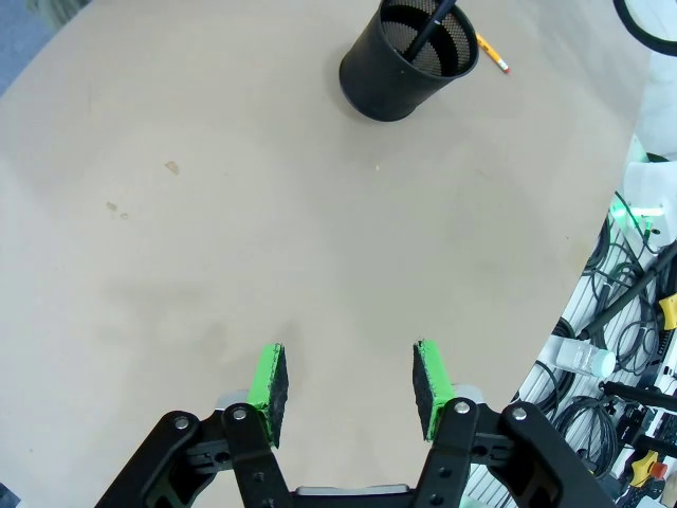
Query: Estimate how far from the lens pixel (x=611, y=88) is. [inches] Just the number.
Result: 16.9
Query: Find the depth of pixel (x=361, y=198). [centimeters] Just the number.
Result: 32.1
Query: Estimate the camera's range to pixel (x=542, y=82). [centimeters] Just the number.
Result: 38.3
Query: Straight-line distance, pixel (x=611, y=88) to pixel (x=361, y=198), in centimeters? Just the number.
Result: 45.7
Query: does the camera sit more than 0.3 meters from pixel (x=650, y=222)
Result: Yes
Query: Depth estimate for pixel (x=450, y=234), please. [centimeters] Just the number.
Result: 34.6
